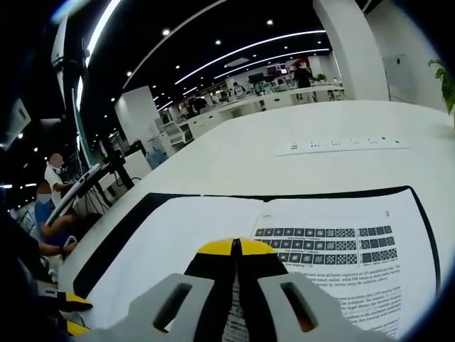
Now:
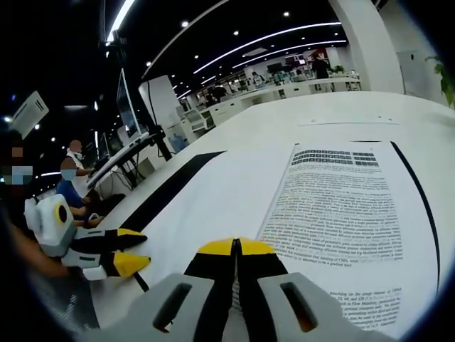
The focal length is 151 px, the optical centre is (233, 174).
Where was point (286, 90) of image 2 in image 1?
[267, 101]
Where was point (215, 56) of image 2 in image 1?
[197, 66]
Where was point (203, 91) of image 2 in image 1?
[185, 102]
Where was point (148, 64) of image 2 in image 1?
[129, 74]
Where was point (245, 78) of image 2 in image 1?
[226, 88]
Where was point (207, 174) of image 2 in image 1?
[143, 235]
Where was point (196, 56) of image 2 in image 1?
[177, 66]
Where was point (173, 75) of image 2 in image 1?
[154, 86]
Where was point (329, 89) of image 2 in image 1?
[311, 98]
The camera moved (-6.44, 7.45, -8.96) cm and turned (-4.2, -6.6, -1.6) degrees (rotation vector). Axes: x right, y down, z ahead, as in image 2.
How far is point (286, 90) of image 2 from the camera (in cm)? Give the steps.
Match in image 1: (267, 101)
Lens distortion: too large to triangulate
Depth ≈ 187.2 cm
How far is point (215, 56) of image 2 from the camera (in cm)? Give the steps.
Match in image 1: (197, 66)
Lens distortion: too large to triangulate
Depth ≈ 412.3 cm
